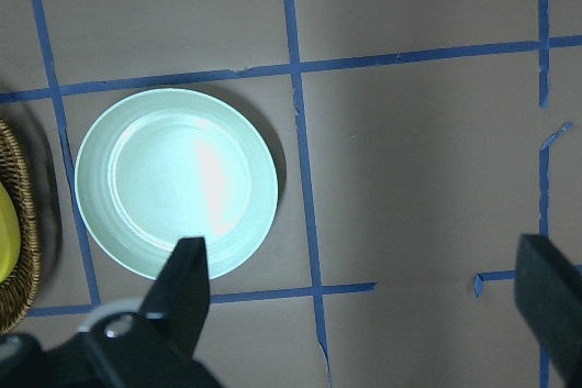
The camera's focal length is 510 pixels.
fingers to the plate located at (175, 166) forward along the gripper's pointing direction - 341 mm
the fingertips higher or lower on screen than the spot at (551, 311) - Higher
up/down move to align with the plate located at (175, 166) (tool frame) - Down 74 mm
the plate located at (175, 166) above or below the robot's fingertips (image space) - Above
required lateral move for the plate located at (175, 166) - Left
